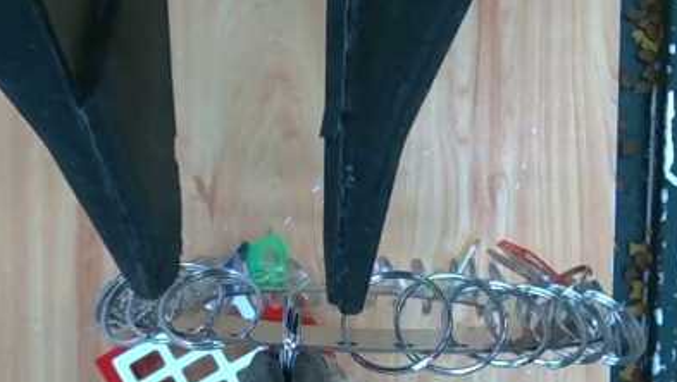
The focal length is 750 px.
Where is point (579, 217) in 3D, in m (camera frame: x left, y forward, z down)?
(-0.117, 0.372, 0.014)

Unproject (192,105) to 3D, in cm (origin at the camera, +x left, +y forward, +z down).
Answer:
(7.6, 39.0, -4.3)

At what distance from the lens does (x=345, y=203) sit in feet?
0.342

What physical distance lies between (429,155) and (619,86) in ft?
0.335

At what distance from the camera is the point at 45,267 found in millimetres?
386

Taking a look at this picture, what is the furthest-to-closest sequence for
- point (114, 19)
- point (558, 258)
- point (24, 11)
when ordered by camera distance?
point (558, 258)
point (114, 19)
point (24, 11)

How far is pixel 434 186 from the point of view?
0.379 metres

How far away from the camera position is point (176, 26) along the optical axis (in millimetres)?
394

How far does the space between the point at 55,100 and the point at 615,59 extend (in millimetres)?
338

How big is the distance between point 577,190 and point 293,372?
0.276m

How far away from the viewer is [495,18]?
38.5 centimetres

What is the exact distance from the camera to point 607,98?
376mm

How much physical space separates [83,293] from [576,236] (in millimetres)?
253

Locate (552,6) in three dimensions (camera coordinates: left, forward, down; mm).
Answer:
(-104, 384, -90)

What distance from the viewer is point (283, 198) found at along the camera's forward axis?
15.04 inches

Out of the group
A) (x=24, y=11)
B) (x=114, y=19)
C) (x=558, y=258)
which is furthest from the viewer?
(x=558, y=258)

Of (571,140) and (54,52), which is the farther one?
(571,140)

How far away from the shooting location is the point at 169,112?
133 millimetres

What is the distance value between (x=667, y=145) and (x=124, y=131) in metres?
0.332

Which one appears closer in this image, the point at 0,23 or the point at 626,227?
the point at 0,23

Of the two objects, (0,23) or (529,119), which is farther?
(529,119)

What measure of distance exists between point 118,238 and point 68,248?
299 mm

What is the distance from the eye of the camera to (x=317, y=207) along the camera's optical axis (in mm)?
380
